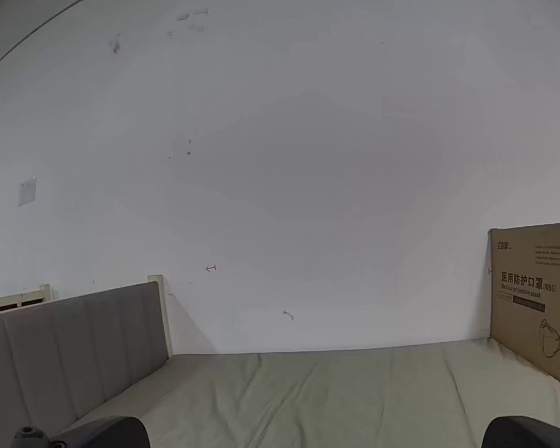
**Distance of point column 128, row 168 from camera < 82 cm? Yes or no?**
No.

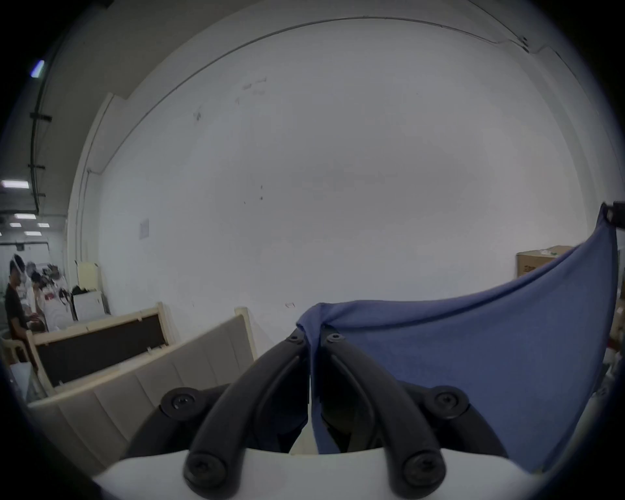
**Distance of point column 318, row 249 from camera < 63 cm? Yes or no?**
No.

